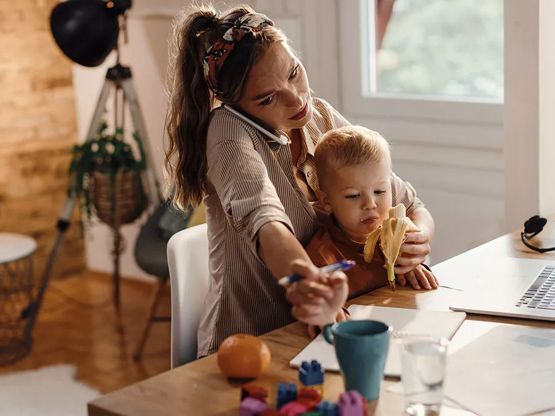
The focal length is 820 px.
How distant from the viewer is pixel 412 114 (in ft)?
10.0

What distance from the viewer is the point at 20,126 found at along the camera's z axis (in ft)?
13.3

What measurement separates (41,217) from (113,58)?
2.97 feet

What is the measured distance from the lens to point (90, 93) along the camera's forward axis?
13.9ft

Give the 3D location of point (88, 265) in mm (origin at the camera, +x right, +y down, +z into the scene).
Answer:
(-1038, 315, 4491)

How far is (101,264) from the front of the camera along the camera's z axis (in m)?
4.43

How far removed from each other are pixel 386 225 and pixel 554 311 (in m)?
0.32

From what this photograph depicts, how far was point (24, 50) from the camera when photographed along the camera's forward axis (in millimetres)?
4047

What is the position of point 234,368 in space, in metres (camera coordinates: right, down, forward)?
(-0.06, 0.23, 1.14)

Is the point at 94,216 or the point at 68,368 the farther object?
the point at 94,216

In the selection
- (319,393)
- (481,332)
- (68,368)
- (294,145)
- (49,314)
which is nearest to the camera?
(319,393)

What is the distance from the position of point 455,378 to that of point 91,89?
3443mm

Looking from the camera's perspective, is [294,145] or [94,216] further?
[94,216]

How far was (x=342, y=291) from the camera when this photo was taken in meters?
1.05

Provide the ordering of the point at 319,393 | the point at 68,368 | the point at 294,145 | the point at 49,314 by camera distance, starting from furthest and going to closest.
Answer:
the point at 49,314
the point at 68,368
the point at 294,145
the point at 319,393

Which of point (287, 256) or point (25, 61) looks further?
point (25, 61)

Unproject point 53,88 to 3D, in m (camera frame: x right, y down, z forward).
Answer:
(-1.15, -0.61, 4.19)

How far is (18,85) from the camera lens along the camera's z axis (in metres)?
4.04

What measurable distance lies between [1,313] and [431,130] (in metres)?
2.22

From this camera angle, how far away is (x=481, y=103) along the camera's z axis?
2857 mm

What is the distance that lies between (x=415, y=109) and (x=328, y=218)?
5.16ft

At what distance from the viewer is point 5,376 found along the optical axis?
3.13 meters

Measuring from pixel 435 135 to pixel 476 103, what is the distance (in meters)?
0.20
